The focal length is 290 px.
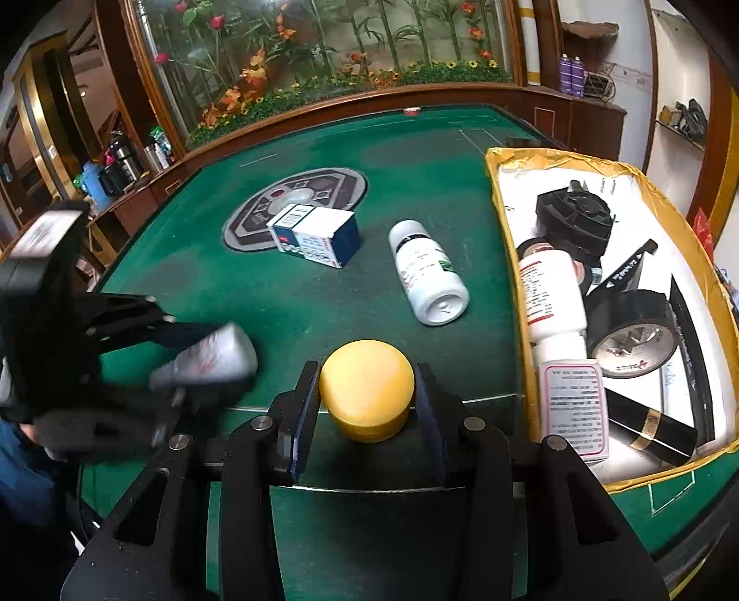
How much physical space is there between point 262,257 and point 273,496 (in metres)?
0.22

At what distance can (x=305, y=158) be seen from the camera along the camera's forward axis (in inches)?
17.81

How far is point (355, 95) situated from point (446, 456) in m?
1.38

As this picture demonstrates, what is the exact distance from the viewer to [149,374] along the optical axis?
0.20m

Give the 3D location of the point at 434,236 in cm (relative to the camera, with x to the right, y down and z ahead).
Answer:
(5.9, -5.6, 23.6)

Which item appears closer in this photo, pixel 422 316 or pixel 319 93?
pixel 422 316

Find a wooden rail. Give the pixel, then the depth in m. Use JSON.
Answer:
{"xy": [324, 104], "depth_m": 1.063}

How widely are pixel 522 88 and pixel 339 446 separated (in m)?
1.52

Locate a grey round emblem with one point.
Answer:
[296,199]

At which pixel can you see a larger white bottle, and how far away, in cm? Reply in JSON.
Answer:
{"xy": [427, 277], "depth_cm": 15.9}

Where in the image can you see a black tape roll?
(633,335)

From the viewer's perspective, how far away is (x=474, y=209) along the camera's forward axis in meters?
0.25

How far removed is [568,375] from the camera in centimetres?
9.9

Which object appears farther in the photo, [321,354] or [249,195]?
[249,195]

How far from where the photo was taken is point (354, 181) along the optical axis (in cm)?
33.7

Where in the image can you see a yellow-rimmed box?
[501, 194]

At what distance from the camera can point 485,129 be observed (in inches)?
16.47

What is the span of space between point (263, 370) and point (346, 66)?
1.40 meters

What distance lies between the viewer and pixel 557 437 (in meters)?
0.07

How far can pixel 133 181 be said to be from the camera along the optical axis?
4.043 feet

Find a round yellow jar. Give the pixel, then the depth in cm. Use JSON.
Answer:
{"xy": [367, 388], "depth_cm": 11.0}

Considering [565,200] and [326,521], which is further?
[565,200]

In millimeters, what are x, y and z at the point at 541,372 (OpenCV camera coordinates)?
(76, 31, 104)
